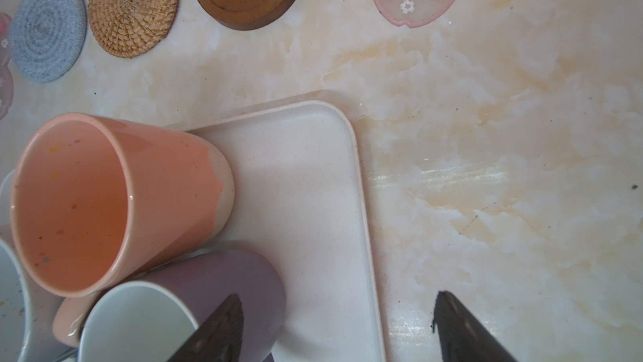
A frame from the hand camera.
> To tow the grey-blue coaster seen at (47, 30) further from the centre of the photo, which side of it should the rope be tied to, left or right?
left
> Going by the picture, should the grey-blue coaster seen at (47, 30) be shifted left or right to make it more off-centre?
left
